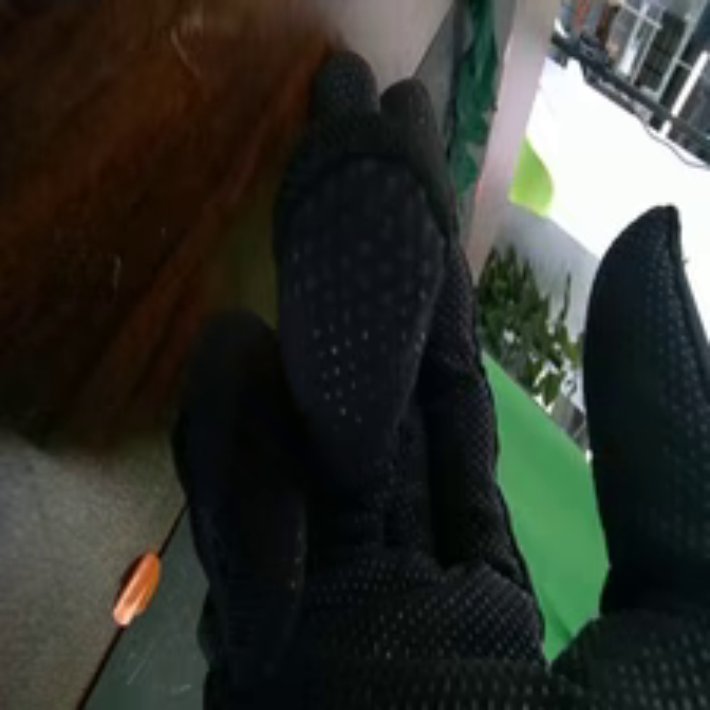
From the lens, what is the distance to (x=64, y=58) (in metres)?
0.052

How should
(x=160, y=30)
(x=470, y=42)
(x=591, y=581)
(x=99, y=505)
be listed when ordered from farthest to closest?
1. (x=591, y=581)
2. (x=470, y=42)
3. (x=99, y=505)
4. (x=160, y=30)

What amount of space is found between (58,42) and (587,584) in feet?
5.123

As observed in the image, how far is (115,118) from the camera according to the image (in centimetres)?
6.0

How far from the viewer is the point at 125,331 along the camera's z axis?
2.96 inches

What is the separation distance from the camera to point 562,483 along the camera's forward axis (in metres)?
1.354

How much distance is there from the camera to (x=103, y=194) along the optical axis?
0.205 ft

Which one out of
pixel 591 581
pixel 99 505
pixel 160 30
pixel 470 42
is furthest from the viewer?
pixel 591 581

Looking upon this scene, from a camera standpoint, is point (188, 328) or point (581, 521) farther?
point (581, 521)

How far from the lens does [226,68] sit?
7.6 centimetres

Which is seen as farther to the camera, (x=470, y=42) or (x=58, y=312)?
(x=470, y=42)

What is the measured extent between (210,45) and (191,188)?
17 millimetres

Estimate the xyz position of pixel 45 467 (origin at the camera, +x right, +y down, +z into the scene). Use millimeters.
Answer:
(-62, 13, 70)

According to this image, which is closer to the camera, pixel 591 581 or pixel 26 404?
pixel 26 404

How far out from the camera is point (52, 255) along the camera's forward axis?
0.059 meters

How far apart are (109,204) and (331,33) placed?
0.065m

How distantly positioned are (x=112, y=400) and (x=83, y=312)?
0.052 ft

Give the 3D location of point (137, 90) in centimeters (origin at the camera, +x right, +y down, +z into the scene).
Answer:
(-3.8, -2.6, 6.2)

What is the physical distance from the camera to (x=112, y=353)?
7.4cm

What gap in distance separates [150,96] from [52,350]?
0.102 ft

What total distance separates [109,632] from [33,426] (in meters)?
0.055

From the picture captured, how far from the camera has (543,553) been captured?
1.285m

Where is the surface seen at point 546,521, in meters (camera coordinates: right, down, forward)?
(0.694, 0.351, 1.313)
